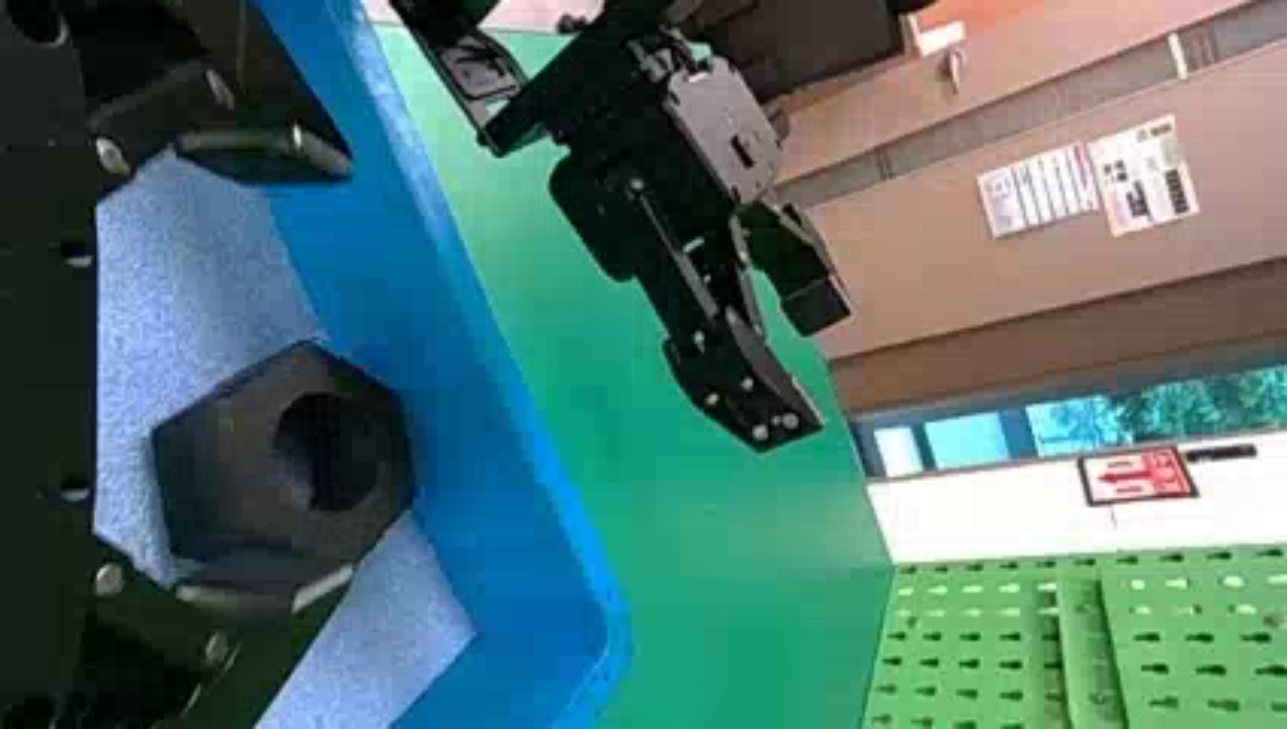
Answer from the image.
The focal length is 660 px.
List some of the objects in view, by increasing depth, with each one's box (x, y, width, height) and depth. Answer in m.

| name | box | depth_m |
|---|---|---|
| blue plastic bin | [261, 0, 367, 729] | 0.316 |
| black hexagonal nut | [152, 343, 261, 219] | 0.319 |
| green pegboard | [1102, 547, 185, 182] | 0.764 |
| green pegboard | [865, 559, 203, 170] | 0.887 |
| red sign | [1081, 450, 115, 54] | 1.227 |

